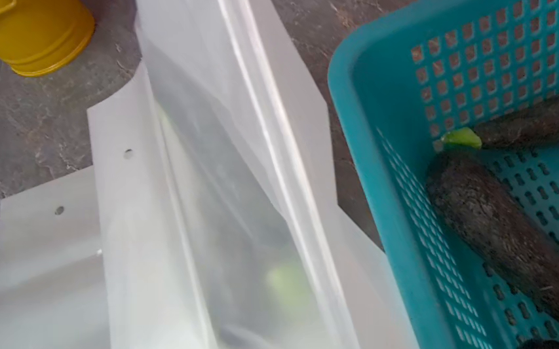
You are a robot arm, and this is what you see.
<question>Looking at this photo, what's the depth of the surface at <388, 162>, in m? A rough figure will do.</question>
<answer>0.21 m</answer>
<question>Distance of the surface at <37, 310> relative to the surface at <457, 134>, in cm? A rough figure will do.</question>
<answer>32 cm</answer>
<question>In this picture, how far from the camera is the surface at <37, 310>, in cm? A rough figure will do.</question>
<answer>38 cm</answer>
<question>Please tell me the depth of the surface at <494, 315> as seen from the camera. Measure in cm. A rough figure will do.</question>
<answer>24 cm</answer>
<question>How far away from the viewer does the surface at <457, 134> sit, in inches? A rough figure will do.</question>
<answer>11 in</answer>
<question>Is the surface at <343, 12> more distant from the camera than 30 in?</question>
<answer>no</answer>
